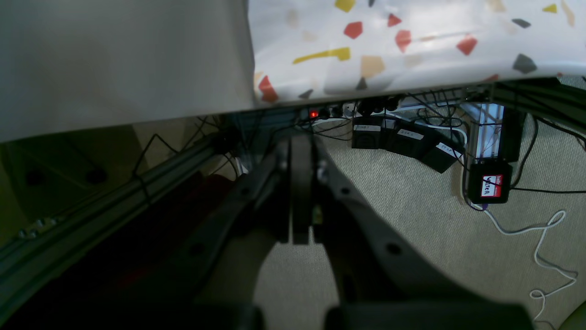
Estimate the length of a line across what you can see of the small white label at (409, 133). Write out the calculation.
Actual size ~ 7.9 cm
Edges: (398, 131), (423, 137)
Size in pixels = sqrt((423 - 398)**2 + (137 - 131)**2) = 26 px
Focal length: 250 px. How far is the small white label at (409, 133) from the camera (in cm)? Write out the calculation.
Depth = focal length * actual size / size in pixels = 250 * 7.9 / 26 = 76.0 cm
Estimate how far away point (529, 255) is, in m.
0.905
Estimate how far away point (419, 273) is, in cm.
5.5
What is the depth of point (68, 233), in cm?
35.6
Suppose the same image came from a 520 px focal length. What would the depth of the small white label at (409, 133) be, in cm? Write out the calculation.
Depth = focal length * actual size / size in pixels = 520 * 7.9 / 26 = 158.0 cm
